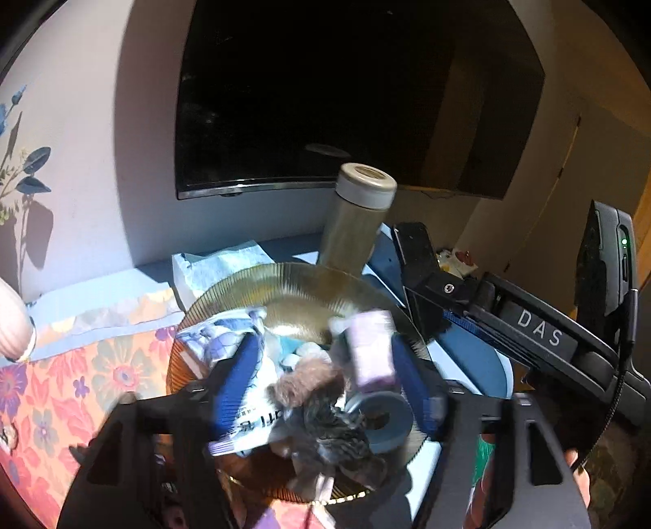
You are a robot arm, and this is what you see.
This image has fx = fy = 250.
Work out how far the tissue pack at x=220, y=265 is from the tall flask at x=358, y=220.
A. 0.100 metres
B. 0.057 metres
C. 0.173 metres
-> C. 0.173 metres
Work out how far the spot at pixel x=316, y=302 is from the spot at pixel x=357, y=290.
A. 0.035 metres
B. 0.064 metres
-> B. 0.064 metres
Work out how far the white-and-blue packet at x=262, y=392 is from the spot at pixel x=282, y=182.
A. 0.221 metres
B. 0.491 metres
C. 0.330 metres
-> A. 0.221 metres
